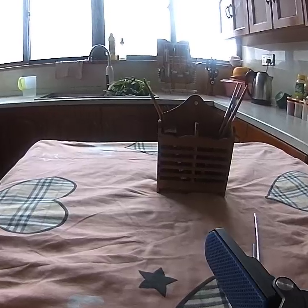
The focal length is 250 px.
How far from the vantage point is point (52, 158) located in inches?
24.71

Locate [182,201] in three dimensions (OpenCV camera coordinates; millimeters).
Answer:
(55, 87, 465)

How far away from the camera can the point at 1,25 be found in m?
1.859

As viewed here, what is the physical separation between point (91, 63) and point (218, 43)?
3.892 feet

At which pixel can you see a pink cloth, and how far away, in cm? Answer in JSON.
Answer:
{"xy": [111, 216], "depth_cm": 39.4}

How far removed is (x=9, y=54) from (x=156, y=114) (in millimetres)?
1554

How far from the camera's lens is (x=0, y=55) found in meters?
1.947

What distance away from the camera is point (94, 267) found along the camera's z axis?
278 millimetres

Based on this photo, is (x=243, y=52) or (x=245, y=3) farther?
(x=243, y=52)

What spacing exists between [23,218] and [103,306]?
0.212 meters

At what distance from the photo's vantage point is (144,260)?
304 mm

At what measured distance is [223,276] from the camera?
93mm

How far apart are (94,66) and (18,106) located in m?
0.743

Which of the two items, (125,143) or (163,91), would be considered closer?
(125,143)

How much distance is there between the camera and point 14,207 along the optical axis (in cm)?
38.6

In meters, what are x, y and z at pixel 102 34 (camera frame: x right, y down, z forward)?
(-0.416, -1.063, 2.029)

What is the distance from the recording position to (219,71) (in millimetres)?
1969

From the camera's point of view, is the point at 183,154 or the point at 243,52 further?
the point at 243,52
